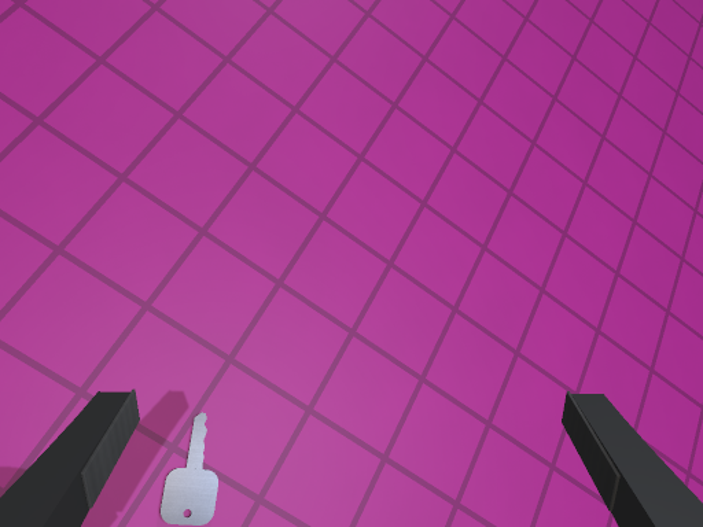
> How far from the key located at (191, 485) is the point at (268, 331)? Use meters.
0.090m
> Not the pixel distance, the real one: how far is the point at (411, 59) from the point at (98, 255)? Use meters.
0.264m
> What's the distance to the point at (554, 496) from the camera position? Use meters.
0.372m
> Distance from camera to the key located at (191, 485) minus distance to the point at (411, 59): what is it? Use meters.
-0.138m
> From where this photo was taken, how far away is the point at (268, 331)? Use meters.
0.335m
